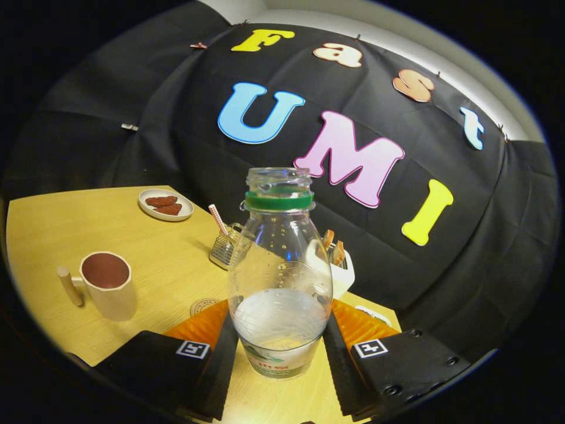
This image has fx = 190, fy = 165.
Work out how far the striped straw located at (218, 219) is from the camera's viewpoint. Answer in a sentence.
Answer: Measured from the camera, the striped straw located at (218, 219) is 410 mm away.
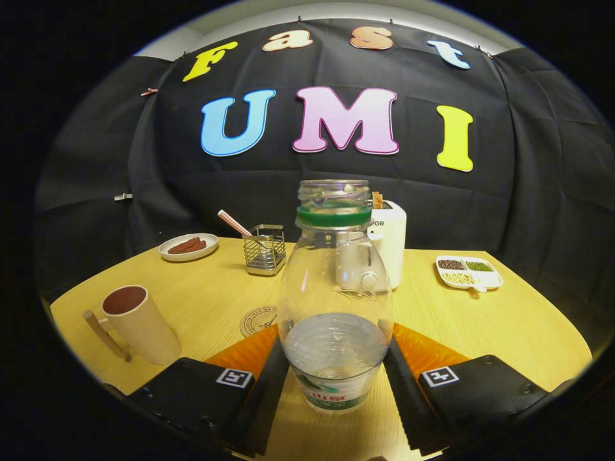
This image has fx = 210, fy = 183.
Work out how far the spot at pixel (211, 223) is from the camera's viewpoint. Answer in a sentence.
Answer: Measured from the camera, the spot at pixel (211, 223) is 790 mm away.
